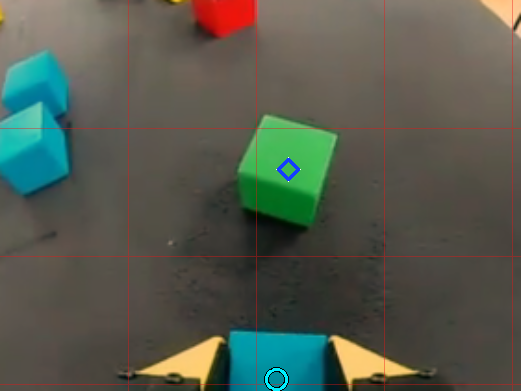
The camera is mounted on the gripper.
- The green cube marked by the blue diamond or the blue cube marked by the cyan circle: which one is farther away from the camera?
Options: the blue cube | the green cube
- the green cube
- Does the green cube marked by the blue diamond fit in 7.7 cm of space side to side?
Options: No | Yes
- Yes
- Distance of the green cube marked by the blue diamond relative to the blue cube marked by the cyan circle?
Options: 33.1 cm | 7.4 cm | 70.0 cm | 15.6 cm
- 7.4 cm
